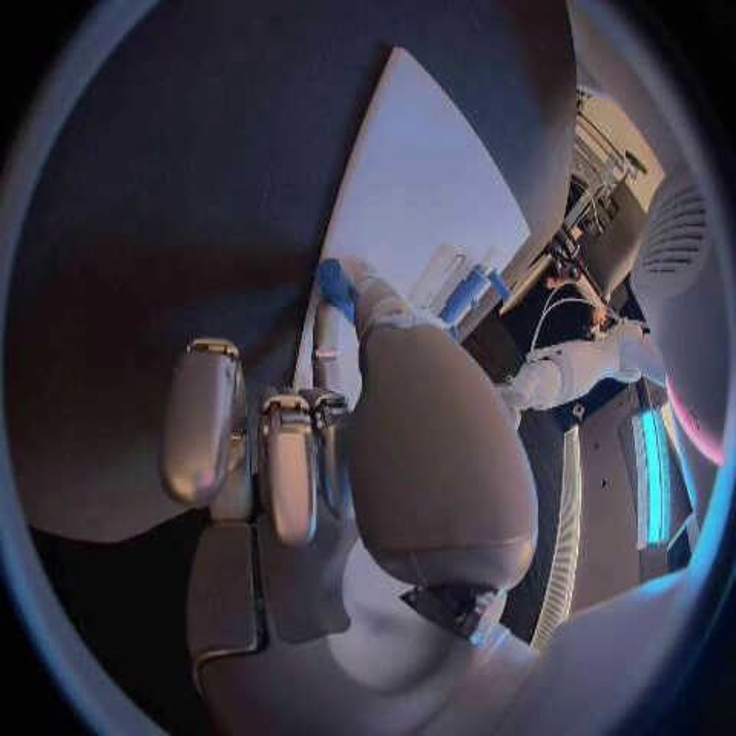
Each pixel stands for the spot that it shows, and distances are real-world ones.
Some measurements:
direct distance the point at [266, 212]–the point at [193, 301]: 45 mm.
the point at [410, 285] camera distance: 170 mm.
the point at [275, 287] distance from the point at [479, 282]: 178 mm.
